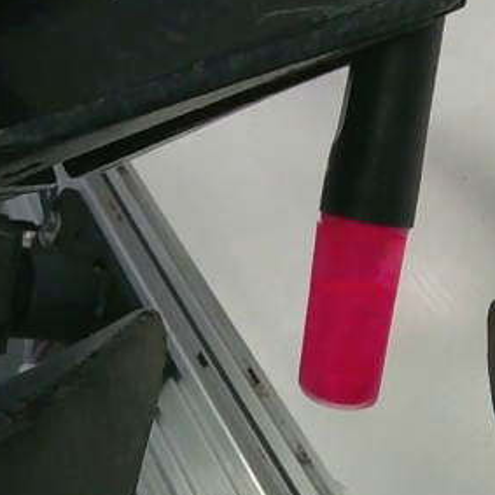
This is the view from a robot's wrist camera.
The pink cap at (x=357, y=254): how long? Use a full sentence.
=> The longest visible dimension of the pink cap at (x=357, y=254) is 3.2cm.
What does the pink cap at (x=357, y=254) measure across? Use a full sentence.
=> Edge to edge, the pink cap at (x=357, y=254) spans 1.4cm.
